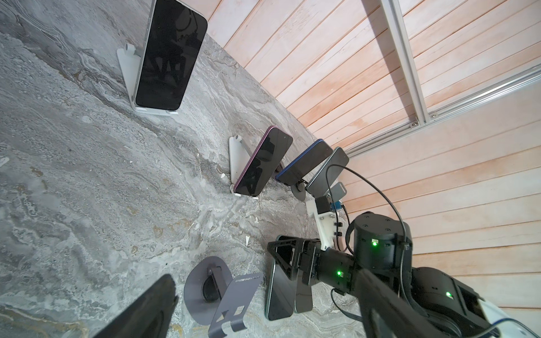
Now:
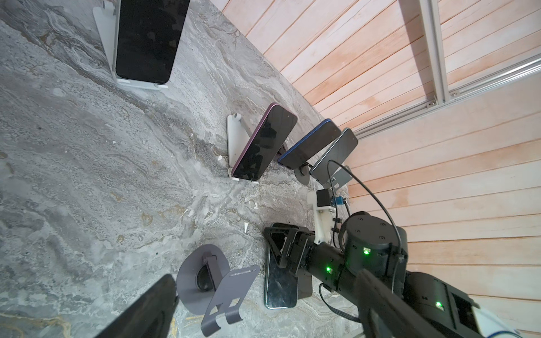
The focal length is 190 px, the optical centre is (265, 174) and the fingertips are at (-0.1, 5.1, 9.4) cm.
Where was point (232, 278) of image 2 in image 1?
[237, 284]
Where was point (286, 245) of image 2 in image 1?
[295, 256]
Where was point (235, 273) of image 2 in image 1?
[240, 279]
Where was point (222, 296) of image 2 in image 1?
[228, 302]
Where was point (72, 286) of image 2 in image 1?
[91, 293]
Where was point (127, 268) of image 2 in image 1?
[140, 277]
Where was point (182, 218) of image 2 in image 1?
[189, 231]
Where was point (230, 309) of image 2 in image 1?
[235, 318]
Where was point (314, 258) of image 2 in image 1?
[322, 265]
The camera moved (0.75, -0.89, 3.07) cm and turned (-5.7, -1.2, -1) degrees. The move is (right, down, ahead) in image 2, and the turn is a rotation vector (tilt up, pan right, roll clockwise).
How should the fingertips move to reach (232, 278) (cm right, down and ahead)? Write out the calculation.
Match in image 1: (237, 284)
Lens distortion: small
Corrected for the turn = (237, 284) rotated by (5.7, 1.2, 1) degrees = (241, 259)
Parallax in y = 259 - 278 = -19 px
Pixels from centre = 259 - 174 = 85 px
Depth = (focal length * move down - pixels from centre * move ahead) / parallax = (190 * (-0.89) - 85 * 3.07) / (-19) = (-169.1 - 260.95) / (-19) = -430.05 / (-19) = 22.6 cm
Right of the camera: about -3.9 cm
Down from the camera: about 11.5 cm
Offset = (right, down, depth) - fingertips = (-3.9, 11.5, 22.6) - (-0.1, 5.1, 9.4) = (-3.8, 6.4, 13.2) cm
Between the fingers? no
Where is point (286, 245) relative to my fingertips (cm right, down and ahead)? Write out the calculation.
Match in image 1: (295, 256)
Lens distortion: small, but non-square pixels can throw off triangulation
Depth by eye: about 32.1 cm
Right of the camera: about 3.6 cm
Down from the camera: about 11.2 cm
Offset = (right, down, depth) - fingertips = (3.6, 11.2, 32.1) - (-0.1, 5.1, 9.4) = (3.7, 6.1, 22.7) cm
Between the fingers? no
